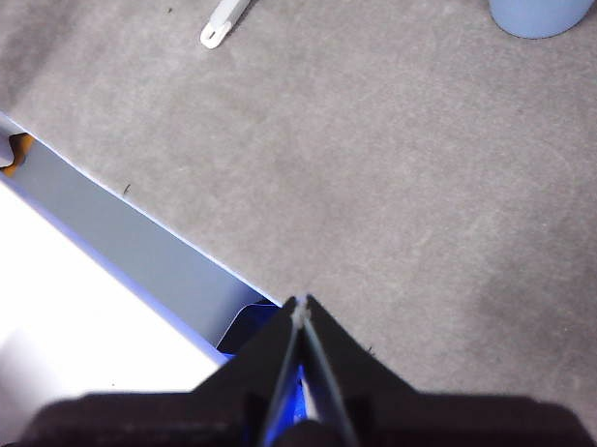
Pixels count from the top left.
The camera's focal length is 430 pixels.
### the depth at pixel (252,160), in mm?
307 mm

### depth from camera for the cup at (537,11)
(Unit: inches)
9.3 in

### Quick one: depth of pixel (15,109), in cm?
40.8 cm

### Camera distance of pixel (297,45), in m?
0.316 m

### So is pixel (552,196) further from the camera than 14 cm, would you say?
yes

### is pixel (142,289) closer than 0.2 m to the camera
no

